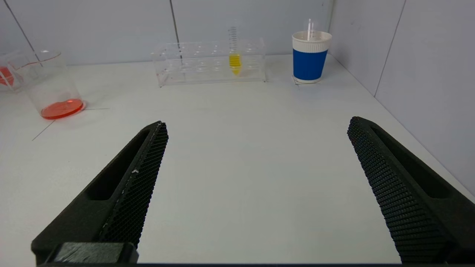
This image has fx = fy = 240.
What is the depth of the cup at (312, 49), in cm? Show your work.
Actual span ≈ 10.7 cm
Opposite edges: (312, 31), (312, 83)
Span in pixels = 83 - 31 = 52 px
Distance = focal length × actual span / span in pixels = 240 × 10.7 / 52 = 49.4 cm
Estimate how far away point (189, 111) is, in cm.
43.9
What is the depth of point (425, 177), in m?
0.080
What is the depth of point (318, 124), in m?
0.389
